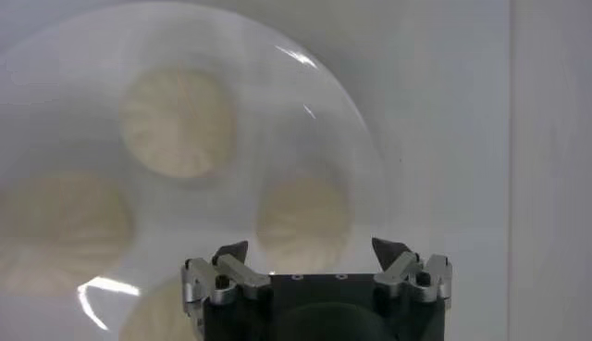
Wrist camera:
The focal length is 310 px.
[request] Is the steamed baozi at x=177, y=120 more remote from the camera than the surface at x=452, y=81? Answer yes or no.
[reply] no
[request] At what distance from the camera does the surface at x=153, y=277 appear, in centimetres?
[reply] That's 23.0 cm.
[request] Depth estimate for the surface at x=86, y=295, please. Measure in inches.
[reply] About 8.5 in.
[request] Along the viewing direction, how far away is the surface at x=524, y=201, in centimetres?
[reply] The camera is 33.3 cm from the surface at x=524, y=201.
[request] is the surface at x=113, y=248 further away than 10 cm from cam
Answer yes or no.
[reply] yes
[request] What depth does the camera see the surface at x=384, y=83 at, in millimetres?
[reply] Somewhere near 292 mm.
